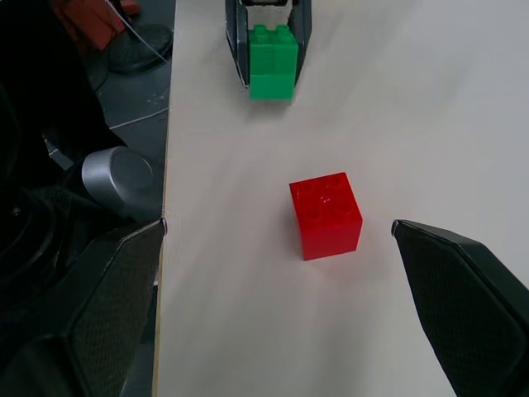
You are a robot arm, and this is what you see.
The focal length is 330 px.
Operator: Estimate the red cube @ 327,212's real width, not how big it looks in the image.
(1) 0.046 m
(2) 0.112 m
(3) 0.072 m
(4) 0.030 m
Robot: (4) 0.030 m
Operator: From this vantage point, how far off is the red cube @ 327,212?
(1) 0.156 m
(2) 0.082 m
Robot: (1) 0.156 m
